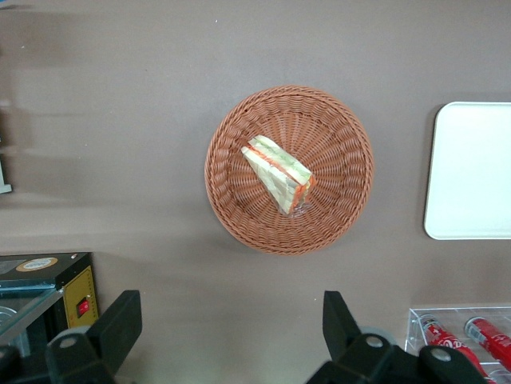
1. Tell me how far it is between the red button near column 83, row 307 and the cream tray near column 470, row 172. Report lengths in inches.
About 30.6in.
2. Which of the shallow reddish-brown wicker basket and the sandwich is the camera farther from?
The shallow reddish-brown wicker basket.
3. Let's figure out how wide the shallow reddish-brown wicker basket is. Report lengths in inches.
About 11.4in.
4. how far is it the sandwich near column 276, row 172 to the shallow reddish-brown wicker basket near column 231, row 216
Report lengths in inches.
About 5.2in.
